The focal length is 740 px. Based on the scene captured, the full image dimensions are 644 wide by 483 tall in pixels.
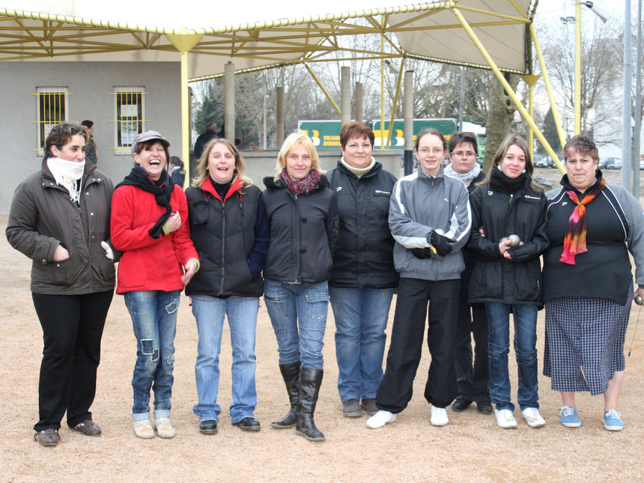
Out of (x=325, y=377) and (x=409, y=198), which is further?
(x=325, y=377)

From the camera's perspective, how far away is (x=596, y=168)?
4734 millimetres

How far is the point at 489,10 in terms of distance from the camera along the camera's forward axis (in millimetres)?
13938

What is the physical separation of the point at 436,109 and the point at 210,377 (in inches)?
1618

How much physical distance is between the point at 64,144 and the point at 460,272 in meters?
2.53

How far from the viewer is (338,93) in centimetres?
5162

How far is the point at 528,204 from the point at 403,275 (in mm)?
919

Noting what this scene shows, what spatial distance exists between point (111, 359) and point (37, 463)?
2.43 m

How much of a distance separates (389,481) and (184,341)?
3.72 meters

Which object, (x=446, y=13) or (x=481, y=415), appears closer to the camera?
(x=481, y=415)

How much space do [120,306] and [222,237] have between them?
189 inches

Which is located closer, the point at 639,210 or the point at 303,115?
the point at 639,210

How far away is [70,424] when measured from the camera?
452 cm

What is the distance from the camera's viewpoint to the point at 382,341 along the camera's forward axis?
500 cm

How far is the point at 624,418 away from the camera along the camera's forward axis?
4.84m

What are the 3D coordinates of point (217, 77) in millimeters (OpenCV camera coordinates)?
(-3071, -4822, 21688)

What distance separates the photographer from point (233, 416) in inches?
185

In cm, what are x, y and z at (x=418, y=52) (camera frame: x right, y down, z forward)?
(220, -432, 1688)

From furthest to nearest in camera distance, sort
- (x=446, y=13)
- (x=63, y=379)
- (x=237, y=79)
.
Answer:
1. (x=237, y=79)
2. (x=446, y=13)
3. (x=63, y=379)

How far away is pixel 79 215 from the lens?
4312 millimetres

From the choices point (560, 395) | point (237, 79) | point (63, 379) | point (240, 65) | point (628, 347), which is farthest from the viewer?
point (237, 79)

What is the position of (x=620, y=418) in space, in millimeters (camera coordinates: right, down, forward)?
(1923, 1144, 4754)

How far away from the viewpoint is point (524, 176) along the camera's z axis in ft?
15.6
